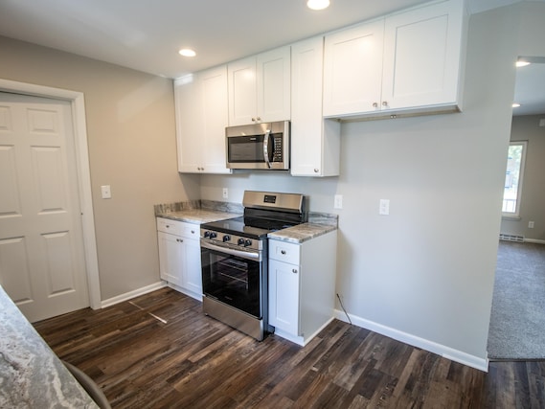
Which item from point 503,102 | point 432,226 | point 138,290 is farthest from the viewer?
point 138,290

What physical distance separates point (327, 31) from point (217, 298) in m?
2.44

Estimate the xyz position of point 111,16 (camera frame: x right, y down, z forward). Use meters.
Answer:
(-1.09, -1.28, 2.05)

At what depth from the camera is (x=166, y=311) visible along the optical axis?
9.83 ft

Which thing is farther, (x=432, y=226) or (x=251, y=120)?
(x=251, y=120)

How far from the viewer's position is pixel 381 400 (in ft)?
6.06

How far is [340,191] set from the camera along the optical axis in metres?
2.63

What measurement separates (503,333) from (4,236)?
4.38 m

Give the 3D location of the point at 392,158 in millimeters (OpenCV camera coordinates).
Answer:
(966, -370, 2340)

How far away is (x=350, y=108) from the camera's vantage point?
2.16 metres

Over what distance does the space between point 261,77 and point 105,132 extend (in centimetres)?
164

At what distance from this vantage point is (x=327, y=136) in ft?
7.87

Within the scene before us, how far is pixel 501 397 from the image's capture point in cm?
183

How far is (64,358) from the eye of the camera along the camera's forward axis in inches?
90.1

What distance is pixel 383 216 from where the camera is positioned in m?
2.43

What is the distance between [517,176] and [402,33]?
524 cm

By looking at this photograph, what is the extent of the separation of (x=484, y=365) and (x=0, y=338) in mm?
2739

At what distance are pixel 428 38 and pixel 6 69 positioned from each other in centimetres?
315

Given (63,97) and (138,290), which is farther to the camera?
(138,290)

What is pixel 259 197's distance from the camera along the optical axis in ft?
10.2

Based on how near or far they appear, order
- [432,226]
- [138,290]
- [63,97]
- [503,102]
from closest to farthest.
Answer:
1. [503,102]
2. [432,226]
3. [63,97]
4. [138,290]

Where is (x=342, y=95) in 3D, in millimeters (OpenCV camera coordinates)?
(526, -818, 2192)
